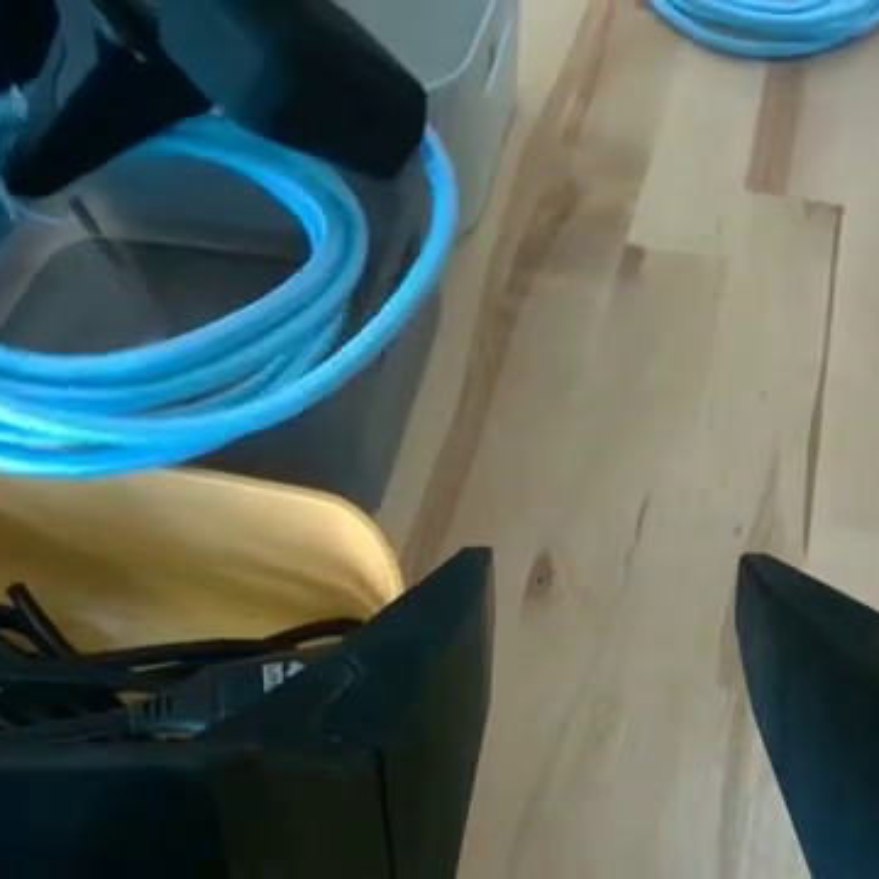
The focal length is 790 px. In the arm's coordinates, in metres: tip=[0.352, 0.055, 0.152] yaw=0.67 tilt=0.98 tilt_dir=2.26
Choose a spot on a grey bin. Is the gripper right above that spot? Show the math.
Grey bin: at (396, 372)
Where the gripper would land: (592, 808)
Gap right in the image ≈ -0.070 m
Gap up in the image ≈ 0.154 m
Image right, in the arm's axes = (cos(yaw), sin(yaw)) = (cos(0.67), sin(0.67)) = (0.784, 0.621)
Image up, in the arm's axes = (-sin(yaw), cos(yaw)) = (-0.621, 0.784)
Move = gap right × image right + gap up × image up = -0.070 × (0.784, 0.621) + 0.154 × (-0.621, 0.784) = (-0.151, 0.077) m
New position = tip + move = (0.352, 0.055) + (-0.151, 0.077) = (0.201, 0.132) m
Distance to move = √((-0.151)² + 0.077²) = 0.169 m
Lined up (within 0.02 m)? 0.169 ≥ 0.02, so no
